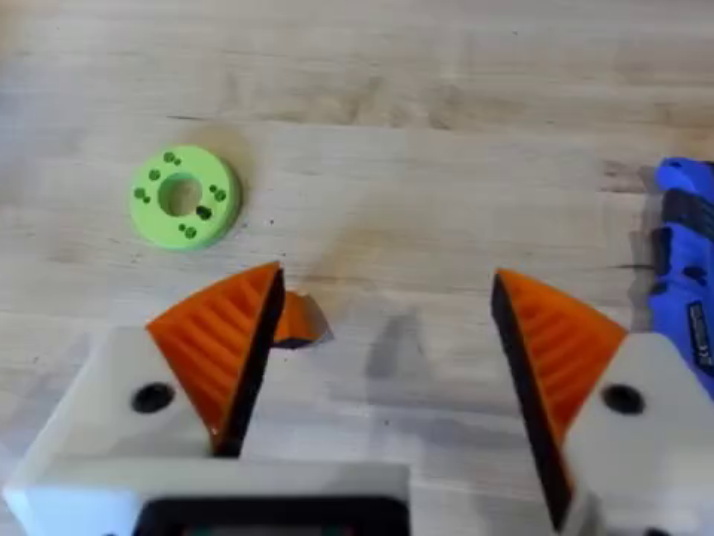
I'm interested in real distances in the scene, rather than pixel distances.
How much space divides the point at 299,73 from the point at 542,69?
0.212 m

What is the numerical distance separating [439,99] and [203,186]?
0.214m

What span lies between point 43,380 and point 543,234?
16.98 inches

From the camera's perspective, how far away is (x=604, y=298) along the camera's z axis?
421 mm

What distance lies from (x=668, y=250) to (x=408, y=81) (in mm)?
251

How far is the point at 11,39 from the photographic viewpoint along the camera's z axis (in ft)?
1.752

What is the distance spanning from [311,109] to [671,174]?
0.296 metres

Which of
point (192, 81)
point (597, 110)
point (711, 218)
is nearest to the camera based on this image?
point (711, 218)

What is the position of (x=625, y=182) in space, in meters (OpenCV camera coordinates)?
(0.218, -0.070, 0.434)

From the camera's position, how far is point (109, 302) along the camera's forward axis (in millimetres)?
471

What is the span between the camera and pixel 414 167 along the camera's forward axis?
0.459 m

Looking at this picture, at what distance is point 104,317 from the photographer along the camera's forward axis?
1.542 feet

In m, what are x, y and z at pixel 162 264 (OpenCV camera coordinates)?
(-0.166, -0.003, 0.471)

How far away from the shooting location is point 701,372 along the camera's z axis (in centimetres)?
36.3

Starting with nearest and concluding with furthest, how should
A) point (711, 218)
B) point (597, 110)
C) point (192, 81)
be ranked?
point (711, 218) → point (597, 110) → point (192, 81)

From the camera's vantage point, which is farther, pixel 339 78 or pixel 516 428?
pixel 339 78

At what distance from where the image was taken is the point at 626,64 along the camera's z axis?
1.476ft

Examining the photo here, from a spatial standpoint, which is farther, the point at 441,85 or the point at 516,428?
the point at 441,85

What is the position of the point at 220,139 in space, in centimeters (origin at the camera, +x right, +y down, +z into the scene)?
(-12.1, -11.4, 48.6)

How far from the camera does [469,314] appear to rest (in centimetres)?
43.2

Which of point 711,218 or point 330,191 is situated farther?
point 330,191

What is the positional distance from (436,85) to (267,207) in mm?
181

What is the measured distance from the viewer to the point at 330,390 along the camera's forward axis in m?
0.436
